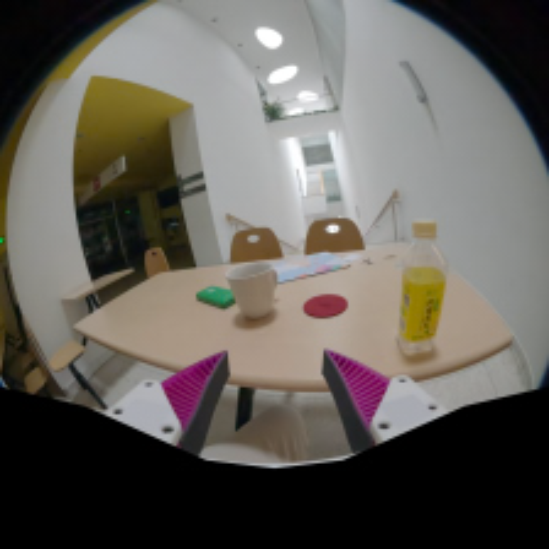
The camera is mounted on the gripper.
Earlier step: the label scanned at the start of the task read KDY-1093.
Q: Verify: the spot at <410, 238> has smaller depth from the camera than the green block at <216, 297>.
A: no
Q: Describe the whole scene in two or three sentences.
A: A light wooden table stands in a bright space with white walls, and several objects rest on it, including a mug, a bottle, a red disc and a small green item. Wooden chairs are placed on the far side, and a darker area with a yellow ceiling is visible to the left. Two gripper fingers with magenta ridged pads reach in from the bottom.
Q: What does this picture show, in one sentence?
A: It shows a wide-angle view of a gripper facing a wooden table with a few everyday objects on it in a white-walled interior.
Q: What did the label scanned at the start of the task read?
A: The scanned label read KDY-1093.
